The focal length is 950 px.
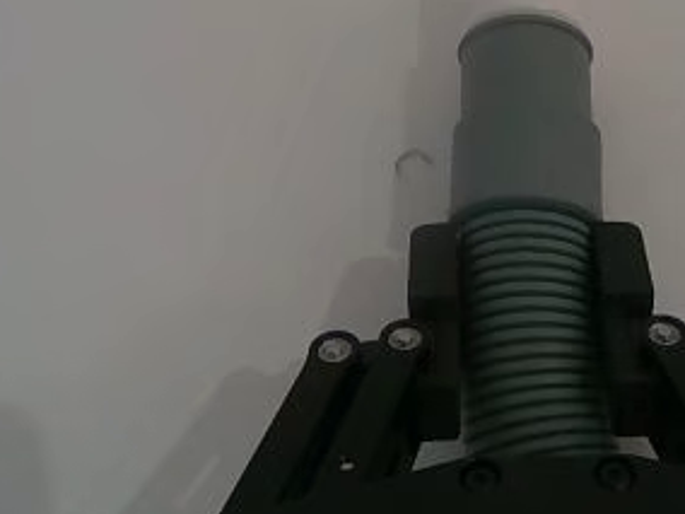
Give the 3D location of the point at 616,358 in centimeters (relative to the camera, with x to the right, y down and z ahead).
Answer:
(4.3, 1.6, 14.7)

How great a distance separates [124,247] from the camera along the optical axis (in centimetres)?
22.2

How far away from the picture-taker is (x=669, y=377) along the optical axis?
0.141 m

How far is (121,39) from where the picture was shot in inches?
9.59

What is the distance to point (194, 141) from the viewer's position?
0.228 metres

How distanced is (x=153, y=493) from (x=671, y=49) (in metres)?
0.145

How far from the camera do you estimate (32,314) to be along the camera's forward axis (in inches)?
8.68

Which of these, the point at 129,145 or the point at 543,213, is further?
the point at 129,145

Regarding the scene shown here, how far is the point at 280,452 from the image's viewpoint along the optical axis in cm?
14.3

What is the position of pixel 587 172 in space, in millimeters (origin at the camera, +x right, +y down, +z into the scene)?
(44, -15, 167)

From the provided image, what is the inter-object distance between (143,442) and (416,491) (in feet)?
0.322

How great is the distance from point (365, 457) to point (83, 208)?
11.6cm

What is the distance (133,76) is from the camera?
23.9 cm

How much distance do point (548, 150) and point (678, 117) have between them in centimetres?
5.0

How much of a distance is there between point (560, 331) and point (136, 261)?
0.342ft

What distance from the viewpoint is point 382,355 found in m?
0.151

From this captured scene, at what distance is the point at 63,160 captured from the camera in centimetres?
23.3

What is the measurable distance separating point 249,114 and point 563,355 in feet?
0.349

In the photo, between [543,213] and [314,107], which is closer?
[543,213]

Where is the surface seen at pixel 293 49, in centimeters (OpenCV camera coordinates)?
(-1.2, -5.1, 23.2)
